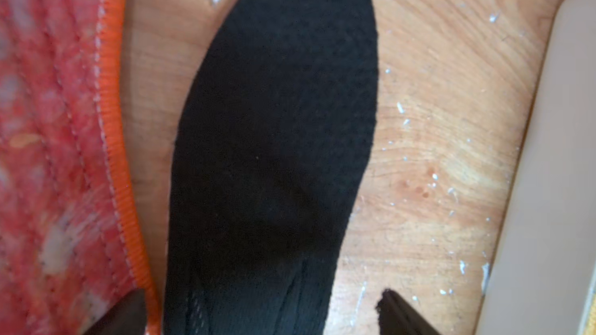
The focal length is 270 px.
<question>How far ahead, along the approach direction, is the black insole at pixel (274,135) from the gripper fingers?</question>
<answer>1.3 in in the pointing direction.</answer>
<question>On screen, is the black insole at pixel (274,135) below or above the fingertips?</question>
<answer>The black insole at pixel (274,135) appears above the fingertips in the camera image.</answer>
